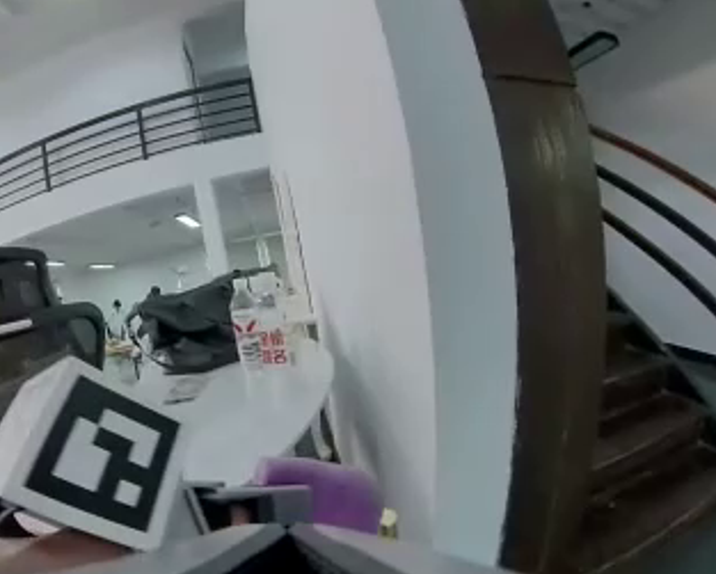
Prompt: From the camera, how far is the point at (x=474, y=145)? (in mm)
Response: 352 millimetres.

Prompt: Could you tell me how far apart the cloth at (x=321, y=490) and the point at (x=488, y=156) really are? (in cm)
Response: They're about 34.9 centimetres apart.

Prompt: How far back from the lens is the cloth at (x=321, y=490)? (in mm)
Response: About 218 millimetres.

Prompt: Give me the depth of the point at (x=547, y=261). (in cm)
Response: Its depth is about 37.1 centimetres.

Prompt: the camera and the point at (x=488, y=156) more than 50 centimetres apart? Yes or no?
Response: No

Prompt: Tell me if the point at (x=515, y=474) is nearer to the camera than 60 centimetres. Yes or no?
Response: Yes

